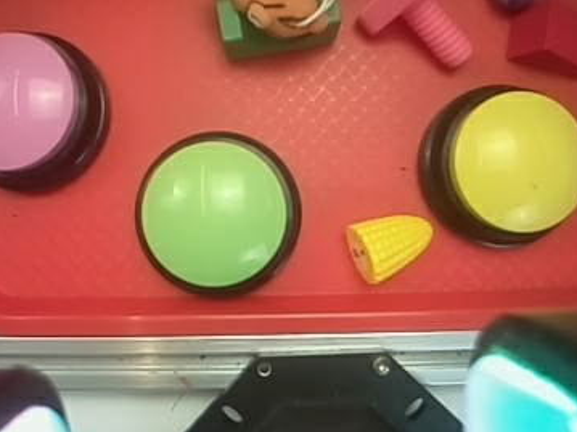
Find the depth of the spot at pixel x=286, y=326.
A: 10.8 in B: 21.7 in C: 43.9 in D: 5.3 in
A
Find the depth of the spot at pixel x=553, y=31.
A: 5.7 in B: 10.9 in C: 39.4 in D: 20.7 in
B
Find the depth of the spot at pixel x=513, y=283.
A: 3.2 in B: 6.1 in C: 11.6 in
C
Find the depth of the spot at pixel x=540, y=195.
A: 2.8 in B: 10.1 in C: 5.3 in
B
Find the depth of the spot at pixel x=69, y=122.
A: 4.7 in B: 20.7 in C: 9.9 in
C
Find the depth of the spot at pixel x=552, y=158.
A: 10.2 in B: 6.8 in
A
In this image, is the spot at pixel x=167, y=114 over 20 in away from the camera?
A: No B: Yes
A
